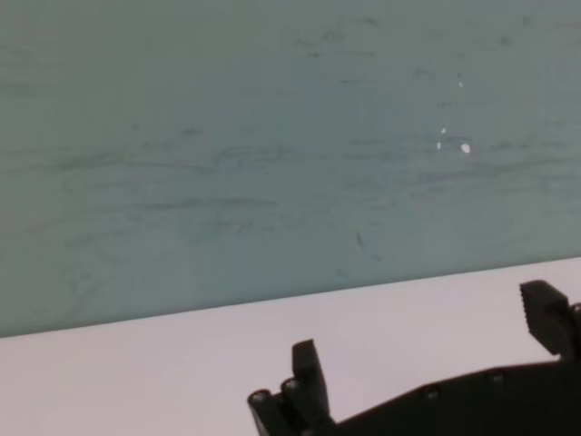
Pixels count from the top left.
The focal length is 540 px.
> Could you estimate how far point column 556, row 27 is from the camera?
49.2 cm
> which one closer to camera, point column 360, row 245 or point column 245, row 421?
Point column 245, row 421
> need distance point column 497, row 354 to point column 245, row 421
18.4 cm
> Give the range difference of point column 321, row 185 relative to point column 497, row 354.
10.5 cm
